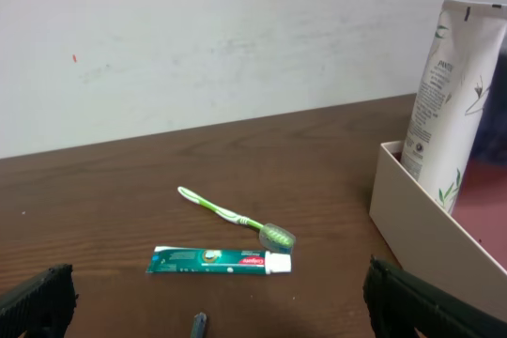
Measuring the Pantene tube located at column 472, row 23's sideways offset from the gripper along the camera's right-to-left axis, is it negative or positive?
Answer: negative
Which of the gripper's sides, left or right, faces away from the Pantene tube from the wrist camera's view?
Answer: left
